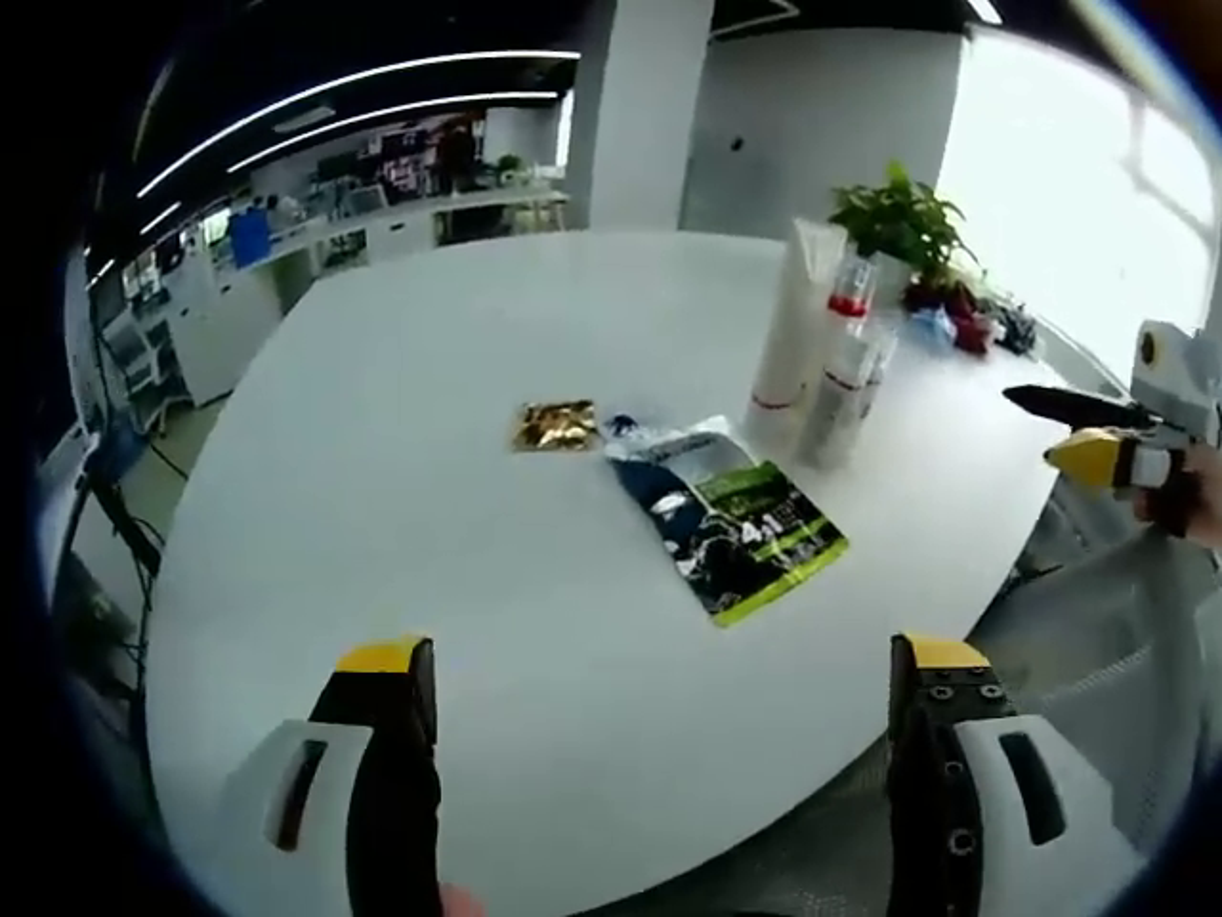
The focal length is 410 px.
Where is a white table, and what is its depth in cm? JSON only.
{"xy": [382, 459], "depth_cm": 28.0}
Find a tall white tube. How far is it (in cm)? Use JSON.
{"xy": [785, 318], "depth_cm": 27.5}
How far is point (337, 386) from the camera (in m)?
0.350
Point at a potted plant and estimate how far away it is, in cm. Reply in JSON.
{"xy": [902, 220], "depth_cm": 67.5}
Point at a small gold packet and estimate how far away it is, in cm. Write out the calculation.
Position in the image: (554, 425)
Endpoints: (518, 426), (598, 426)
Size in pixels = 598 - 518 = 80 px
Real size ≈ 6.8 cm
Distance from the camera = focal length * real size / size in pixels = 410 * 6.8 / 80 = 34.9 cm
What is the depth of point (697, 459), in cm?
31.5
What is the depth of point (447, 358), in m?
0.403
